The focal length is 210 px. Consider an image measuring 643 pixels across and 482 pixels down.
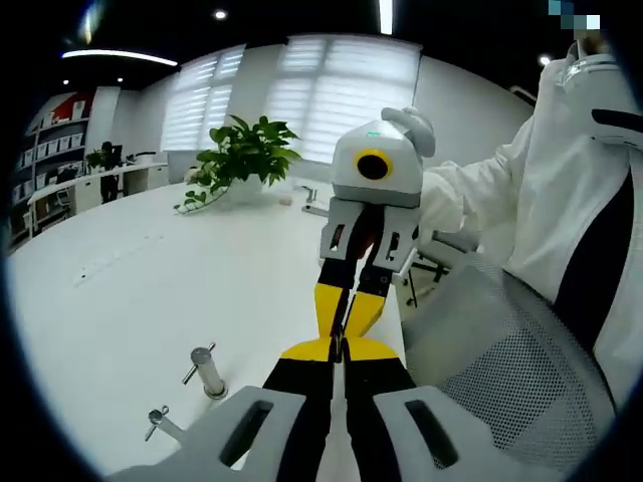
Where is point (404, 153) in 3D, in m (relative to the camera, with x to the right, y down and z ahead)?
(0.048, -0.064, 0.132)

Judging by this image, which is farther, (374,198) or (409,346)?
(409,346)

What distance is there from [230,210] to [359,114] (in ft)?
6.659

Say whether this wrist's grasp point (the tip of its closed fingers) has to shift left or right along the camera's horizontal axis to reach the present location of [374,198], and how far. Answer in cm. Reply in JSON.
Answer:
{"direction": "right", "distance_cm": 3.0}

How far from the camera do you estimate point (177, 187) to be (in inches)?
35.62

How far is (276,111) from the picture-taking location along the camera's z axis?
217.7 cm

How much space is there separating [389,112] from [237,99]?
121.58 inches

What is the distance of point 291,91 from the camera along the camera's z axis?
6.790ft

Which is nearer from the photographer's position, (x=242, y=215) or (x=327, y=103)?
(x=242, y=215)

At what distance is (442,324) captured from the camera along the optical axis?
26.3cm

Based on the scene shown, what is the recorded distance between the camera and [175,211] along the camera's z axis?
57.5 cm

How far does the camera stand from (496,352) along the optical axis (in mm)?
168

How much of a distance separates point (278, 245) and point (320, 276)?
0.370m

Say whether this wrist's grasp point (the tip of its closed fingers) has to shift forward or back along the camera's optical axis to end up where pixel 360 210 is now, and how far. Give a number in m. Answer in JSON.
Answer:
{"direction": "forward", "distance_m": 0.066}

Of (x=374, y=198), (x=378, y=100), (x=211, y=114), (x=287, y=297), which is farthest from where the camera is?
(x=211, y=114)

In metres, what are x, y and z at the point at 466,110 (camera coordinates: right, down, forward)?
(1.548, -1.582, 1.773)

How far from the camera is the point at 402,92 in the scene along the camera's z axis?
1891mm

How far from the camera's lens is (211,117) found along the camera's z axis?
7.601ft

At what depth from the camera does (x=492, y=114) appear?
1.692 metres

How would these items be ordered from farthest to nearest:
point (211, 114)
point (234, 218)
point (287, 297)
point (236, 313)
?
point (211, 114) → point (234, 218) → point (287, 297) → point (236, 313)

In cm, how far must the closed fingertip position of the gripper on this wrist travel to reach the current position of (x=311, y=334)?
17.1

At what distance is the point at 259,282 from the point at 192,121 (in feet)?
11.702

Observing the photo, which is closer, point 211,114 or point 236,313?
point 236,313

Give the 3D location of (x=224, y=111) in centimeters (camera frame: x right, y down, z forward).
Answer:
(-155.7, -187.8, 226.2)

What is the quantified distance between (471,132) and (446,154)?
0.474m

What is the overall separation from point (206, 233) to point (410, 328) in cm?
51.6

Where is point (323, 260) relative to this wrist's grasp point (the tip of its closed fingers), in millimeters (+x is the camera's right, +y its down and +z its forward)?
(-14, -46, 62)
